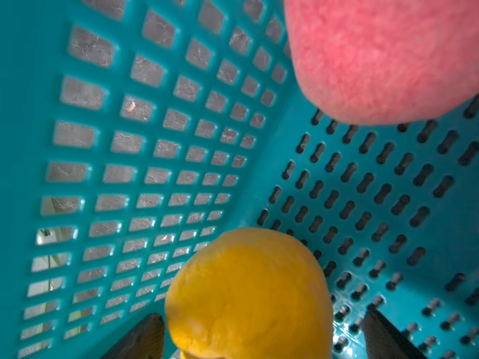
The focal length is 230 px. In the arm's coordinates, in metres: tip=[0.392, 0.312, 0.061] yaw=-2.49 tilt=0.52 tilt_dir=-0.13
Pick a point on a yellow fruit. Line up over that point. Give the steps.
Yellow fruit: pixel (249, 312)
Where the gripper would land: (262, 333)
Error right in the image: about 0.001 m
Error up in the image: about 0.017 m
Image right, in the arm's axes = (cos(yaw), sin(yaw)) = (cos(-2.49), sin(-2.49)) = (-0.795, -0.606)
Image up, in the arm's axes = (-sin(yaw), cos(yaw)) = (0.606, -0.795)
Move = error right * image right + error up * image up = 0.001 * (-0.795, -0.606) + 0.017 * (0.606, -0.795) = (0.010, -0.014) m
New position = tip + move = (0.392, 0.312) + (0.010, -0.014) = (0.402, 0.298) m
Length of the move = sqrt(0.010^2 + (-0.014)^2) = 0.017 m
Lined up before the move (within 0.02 m)? 0.017 < 0.02, so yes
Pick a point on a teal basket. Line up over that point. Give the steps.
Teal basket: pixel (133, 133)
Where the gripper would land: (262, 333)
Error right in the image: about -0.031 m
Error up in the image: about 0.071 m
Image right, in the arm's axes = (cos(yaw), sin(yaw)) = (cos(-2.49), sin(-2.49)) = (-0.795, -0.606)
Image up, in the arm's axes = (-sin(yaw), cos(yaw)) = (0.606, -0.795)
Move = error right * image right + error up * image up = -0.031 * (-0.795, -0.606) + 0.071 * (0.606, -0.795) = (0.068, -0.038) m
New position = tip + move = (0.392, 0.312) + (0.068, -0.038) = (0.460, 0.274) m
Length of the move = sqrt(0.068^2 + (-0.038)^2) = 0.078 m
Lined up before the move (within 0.02 m)? 0.078 >= 0.02, so no
